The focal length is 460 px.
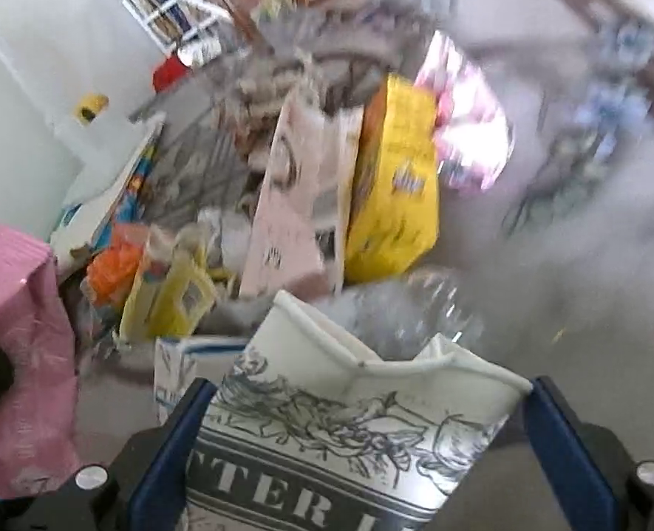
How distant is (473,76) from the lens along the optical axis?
0.920 ft

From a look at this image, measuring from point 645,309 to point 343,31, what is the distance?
1.654 ft

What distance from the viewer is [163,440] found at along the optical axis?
0.085 m

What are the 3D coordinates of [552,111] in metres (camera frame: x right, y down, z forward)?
(0.155, -0.109, 0.277)

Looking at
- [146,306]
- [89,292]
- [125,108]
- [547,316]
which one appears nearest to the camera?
[547,316]

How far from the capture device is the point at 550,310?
0.207m

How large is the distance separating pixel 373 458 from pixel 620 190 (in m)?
0.217

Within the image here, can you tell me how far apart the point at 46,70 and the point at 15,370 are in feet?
3.054

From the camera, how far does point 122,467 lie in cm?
7.6

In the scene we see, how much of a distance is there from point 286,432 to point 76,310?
514 mm

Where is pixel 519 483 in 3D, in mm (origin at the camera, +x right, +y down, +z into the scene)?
(83, 97, 171)

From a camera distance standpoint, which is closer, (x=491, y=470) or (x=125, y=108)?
(x=491, y=470)

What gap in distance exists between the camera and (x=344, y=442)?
94mm

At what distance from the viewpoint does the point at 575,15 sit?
1.053ft

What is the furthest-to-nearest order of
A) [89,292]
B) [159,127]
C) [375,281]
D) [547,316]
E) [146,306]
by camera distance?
1. [159,127]
2. [89,292]
3. [146,306]
4. [375,281]
5. [547,316]

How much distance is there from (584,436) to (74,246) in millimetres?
616

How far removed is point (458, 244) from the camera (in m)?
0.262

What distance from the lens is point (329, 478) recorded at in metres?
0.091

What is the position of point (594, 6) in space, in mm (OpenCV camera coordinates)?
(241, -242, 316)

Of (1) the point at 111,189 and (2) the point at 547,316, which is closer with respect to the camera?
(2) the point at 547,316

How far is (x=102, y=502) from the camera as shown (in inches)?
2.59

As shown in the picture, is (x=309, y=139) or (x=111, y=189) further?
(x=111, y=189)

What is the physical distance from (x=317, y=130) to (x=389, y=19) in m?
0.282
